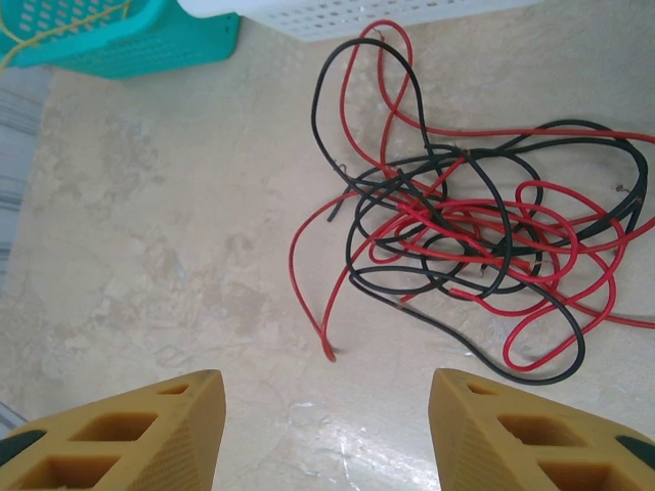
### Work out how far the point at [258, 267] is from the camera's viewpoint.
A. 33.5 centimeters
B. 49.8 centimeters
A.

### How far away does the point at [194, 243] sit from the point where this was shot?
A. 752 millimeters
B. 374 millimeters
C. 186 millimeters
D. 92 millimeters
B.

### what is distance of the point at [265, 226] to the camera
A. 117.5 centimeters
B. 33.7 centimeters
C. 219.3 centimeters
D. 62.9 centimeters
B.

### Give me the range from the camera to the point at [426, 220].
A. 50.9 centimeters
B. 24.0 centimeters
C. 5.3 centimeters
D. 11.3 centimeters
B.

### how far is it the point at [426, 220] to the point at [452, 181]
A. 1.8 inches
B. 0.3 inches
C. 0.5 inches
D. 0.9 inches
A.

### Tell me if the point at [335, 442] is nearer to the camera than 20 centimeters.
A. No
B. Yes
A.

